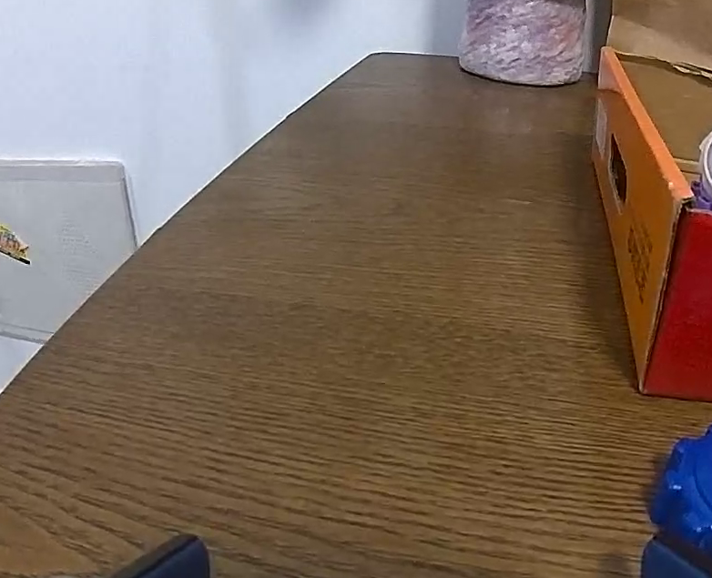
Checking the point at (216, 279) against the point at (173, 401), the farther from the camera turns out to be the point at (216, 279).
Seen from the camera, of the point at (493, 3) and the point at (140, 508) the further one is the point at (493, 3).
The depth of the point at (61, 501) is 190 millimetres.
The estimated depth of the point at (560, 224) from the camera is 329 millimetres.
